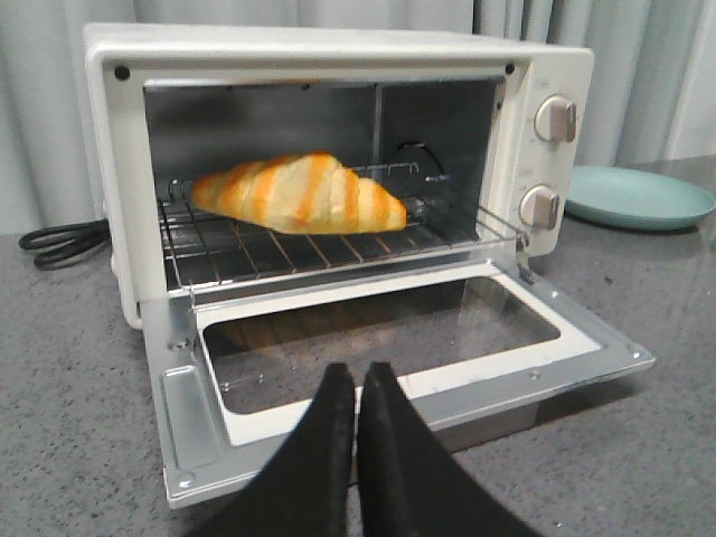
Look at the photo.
Question: I need the length of the bread.
Answer: 147 millimeters

Question: Is the bread more than 100 millimeters wide, edge to edge?
Answer: no

Question: How far would I have to move to get from the bread at (292, 192) to the oven at (463, 123) in a straight line?
Answer: 188 millimeters

